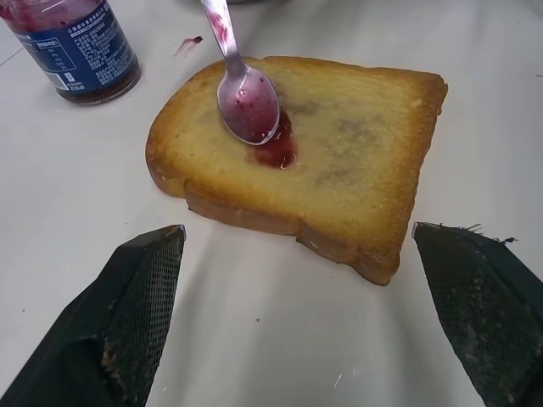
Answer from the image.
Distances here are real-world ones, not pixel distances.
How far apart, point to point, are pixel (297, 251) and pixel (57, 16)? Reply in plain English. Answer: The distance is about 18 centimeters.
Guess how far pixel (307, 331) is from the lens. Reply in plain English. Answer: Estimated at 12 centimeters.
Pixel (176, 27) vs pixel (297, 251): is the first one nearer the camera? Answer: no
